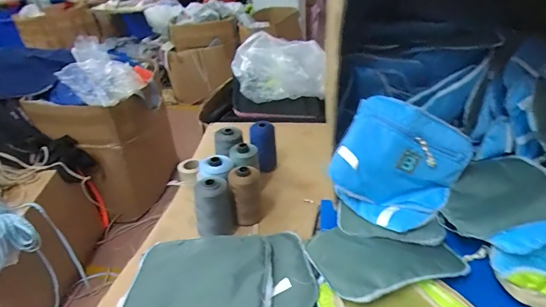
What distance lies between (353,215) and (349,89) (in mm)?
227

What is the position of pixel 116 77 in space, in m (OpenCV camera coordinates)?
(-0.650, -0.317, 1.372)

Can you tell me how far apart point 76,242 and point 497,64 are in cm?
168.0

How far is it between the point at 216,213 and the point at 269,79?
2.023 ft

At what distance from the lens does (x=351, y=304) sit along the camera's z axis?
46.0 cm

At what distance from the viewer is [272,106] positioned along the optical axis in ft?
3.55

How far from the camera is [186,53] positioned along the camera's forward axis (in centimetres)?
226.6

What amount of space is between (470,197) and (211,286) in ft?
1.50

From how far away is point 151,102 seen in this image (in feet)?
4.83

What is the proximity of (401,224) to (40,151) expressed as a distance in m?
1.50

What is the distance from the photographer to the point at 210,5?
2401 mm

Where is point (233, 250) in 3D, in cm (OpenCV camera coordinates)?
(-6.8, 16.7, 57.0)

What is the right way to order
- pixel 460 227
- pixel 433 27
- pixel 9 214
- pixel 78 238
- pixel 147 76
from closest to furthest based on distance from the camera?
pixel 460 227 → pixel 433 27 → pixel 9 214 → pixel 78 238 → pixel 147 76

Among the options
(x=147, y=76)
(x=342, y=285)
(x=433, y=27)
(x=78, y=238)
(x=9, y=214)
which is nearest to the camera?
(x=342, y=285)

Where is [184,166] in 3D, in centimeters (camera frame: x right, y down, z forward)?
(-21.3, 3.1, 79.2)

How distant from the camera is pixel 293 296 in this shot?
494 mm

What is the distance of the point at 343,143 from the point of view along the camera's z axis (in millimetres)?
557

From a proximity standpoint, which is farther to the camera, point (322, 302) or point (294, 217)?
point (294, 217)

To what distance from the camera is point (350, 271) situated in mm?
488

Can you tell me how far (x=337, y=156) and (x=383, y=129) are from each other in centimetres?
8.6

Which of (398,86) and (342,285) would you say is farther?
(398,86)

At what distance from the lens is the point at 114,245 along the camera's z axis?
5.014 ft

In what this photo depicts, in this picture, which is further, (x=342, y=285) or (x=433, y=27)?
(x=433, y=27)
